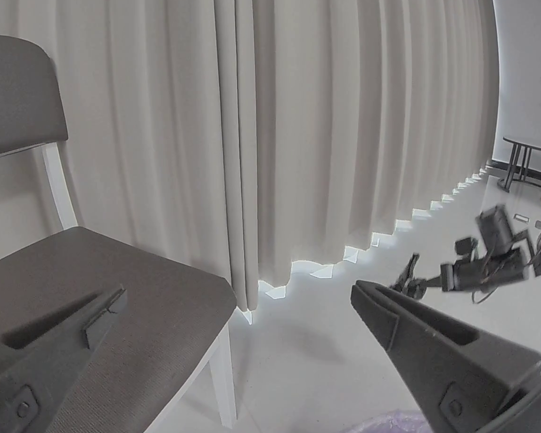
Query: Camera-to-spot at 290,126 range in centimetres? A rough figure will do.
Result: ~64 centimetres.
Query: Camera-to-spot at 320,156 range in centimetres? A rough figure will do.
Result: ~79 centimetres.
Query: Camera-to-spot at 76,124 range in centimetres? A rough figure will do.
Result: ~37 centimetres.
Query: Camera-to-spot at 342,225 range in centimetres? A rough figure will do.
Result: ~91 centimetres.
